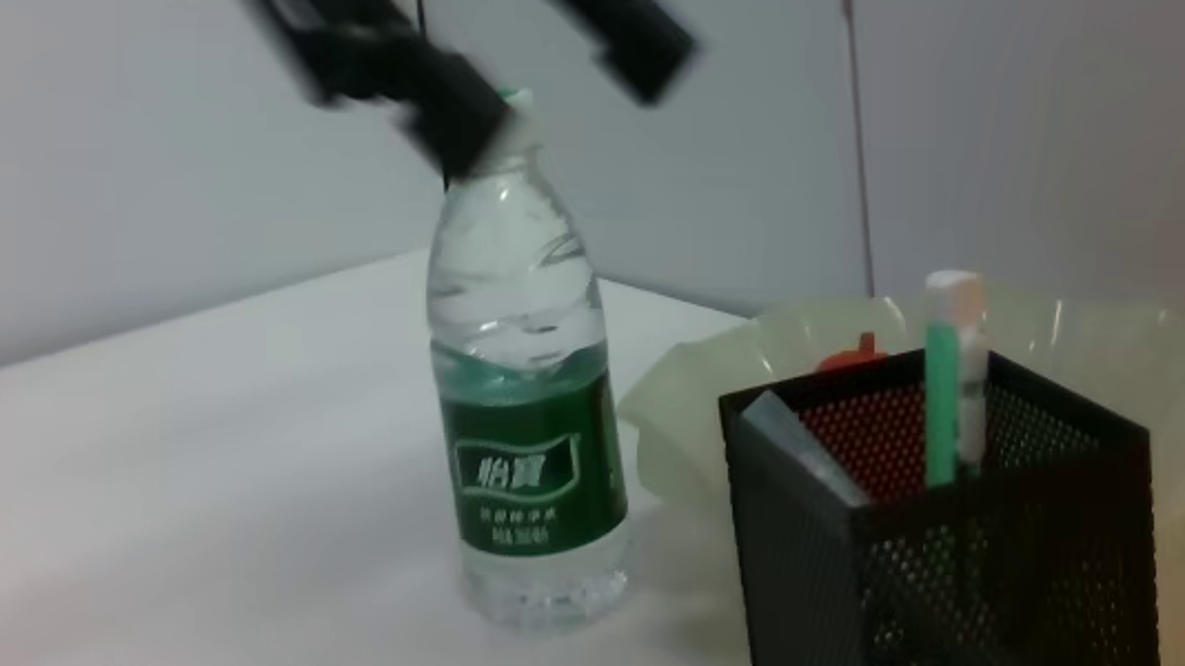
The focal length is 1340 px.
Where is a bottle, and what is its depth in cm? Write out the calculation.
Location: (511, 289)
Opposite edges: (436, 373), (606, 352)
Size in the image = √((606 − 436)² + (373 − 352)²) = 171 px
Actual size ≈ 5.7 cm
Distance = focal length × actual size / size in the image = 1340 × 5.7 / 171 = 44.7 cm
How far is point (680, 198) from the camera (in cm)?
77.8
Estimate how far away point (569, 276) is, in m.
0.441
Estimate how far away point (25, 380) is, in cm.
81.1
